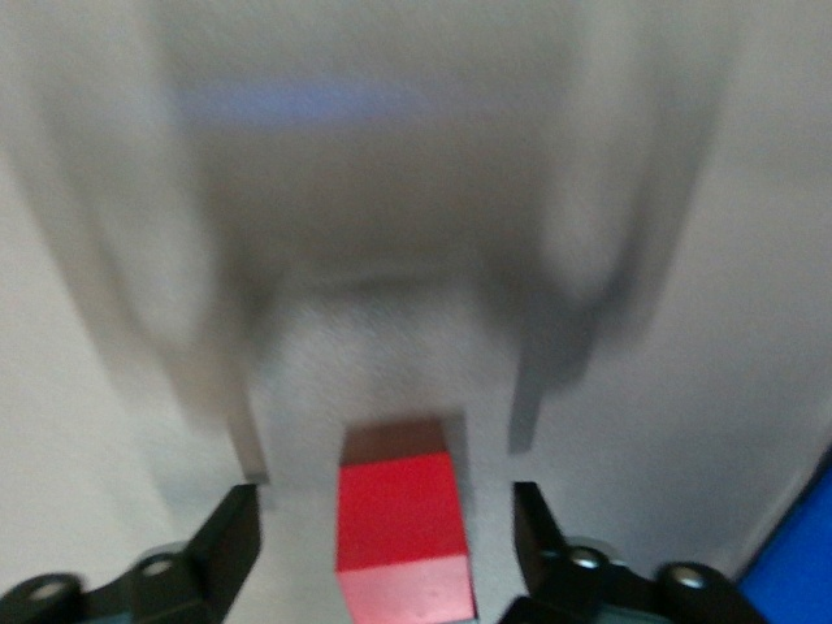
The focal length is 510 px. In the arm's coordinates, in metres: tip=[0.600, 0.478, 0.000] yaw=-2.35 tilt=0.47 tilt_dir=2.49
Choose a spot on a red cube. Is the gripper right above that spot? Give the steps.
Red cube: at (403, 568)
Going straight down, the gripper lands at: (386, 497)
Offset right in the picture ~ 0.004 m
Offset up in the picture ~ 0.013 m (as if seen from straight overhead; perspective puts the point's pixel below the landing spot)
Picture right, in the arm's axes = (cos(yaw), sin(yaw)) = (cos(-2.35), sin(-2.35)) = (-0.703, -0.711)
Picture up, in the arm's axes = (-sin(yaw), cos(yaw)) = (0.711, -0.703)
Move = offset right * picture right + offset up * picture up = 0.004 * (-0.703, -0.711) + 0.013 * (0.711, -0.703) = (0.006, -0.012) m
Goal = tip + move = (0.600, 0.478) + (0.006, -0.012) = (0.606, 0.466) m
Distance to move = sqrt(0.006**2 + (-0.012)**2) = 0.013 m
Lined up (within 0.02 m)? 0.013 < 0.02, so yes
